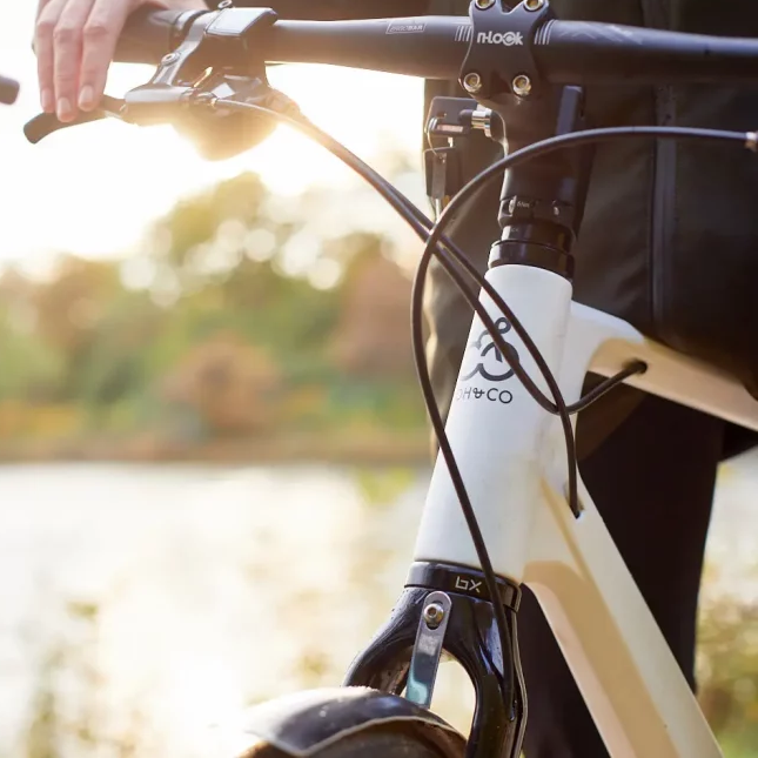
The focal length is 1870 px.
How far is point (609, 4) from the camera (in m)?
1.065
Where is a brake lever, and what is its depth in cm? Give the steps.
Pixel: (82, 118)
Edges: (22, 133), (125, 106)
Apparent size = sqrt((125 - 22)^2 + (133 - 106)^2) = 106 px
Actual size ≈ 6.0 cm
Depth = focal length * actual size / apparent size = 1870 * 6.0 / 106 = 105.8 cm
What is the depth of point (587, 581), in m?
1.040
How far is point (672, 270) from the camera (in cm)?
105.4
